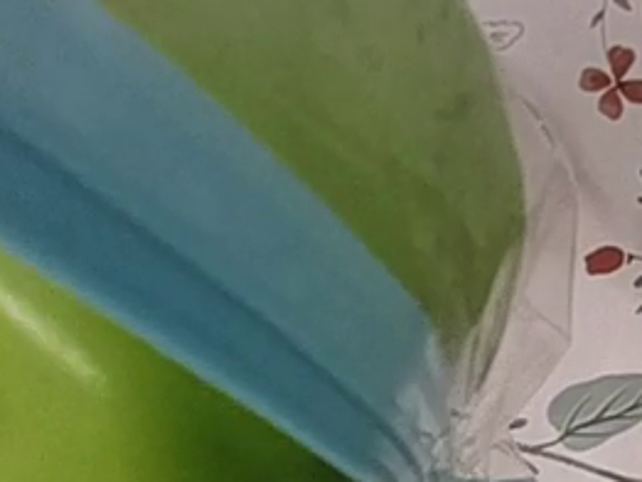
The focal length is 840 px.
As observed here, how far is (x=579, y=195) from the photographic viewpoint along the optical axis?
16.4cm

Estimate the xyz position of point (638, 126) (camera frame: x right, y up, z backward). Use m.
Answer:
(0.063, 0.022, -0.157)

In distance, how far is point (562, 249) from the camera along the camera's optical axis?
16.6 cm

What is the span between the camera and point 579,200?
164mm

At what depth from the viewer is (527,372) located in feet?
0.562

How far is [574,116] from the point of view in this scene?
6.44 inches

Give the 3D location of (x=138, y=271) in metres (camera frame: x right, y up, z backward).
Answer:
(-0.012, -0.002, -0.053)

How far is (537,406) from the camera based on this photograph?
6.71 inches

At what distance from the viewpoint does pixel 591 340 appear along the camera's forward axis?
16.4 cm

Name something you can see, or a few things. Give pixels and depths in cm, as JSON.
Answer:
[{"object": "green apple", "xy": [111, 431], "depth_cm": 6.3}]

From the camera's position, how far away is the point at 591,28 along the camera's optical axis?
0.527 feet
